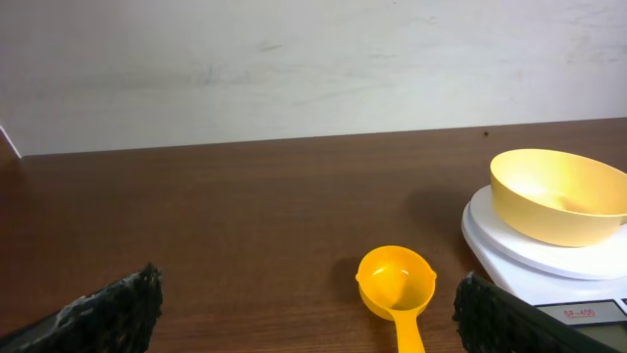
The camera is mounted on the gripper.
Q: Drag the white scale at 569,279 horizontally toward the nearest side edge of the frame. Which of its sides is at the back, right or left?
A: left
Q: Is the left half of the image free of the part of the white scale at 569,279?
A: yes
Q: If a pan meant to centre the pale yellow bowl at 558,190 went the wrong way, which edge of the view would the pale yellow bowl at 558,190 drift toward, left or right?
A: right
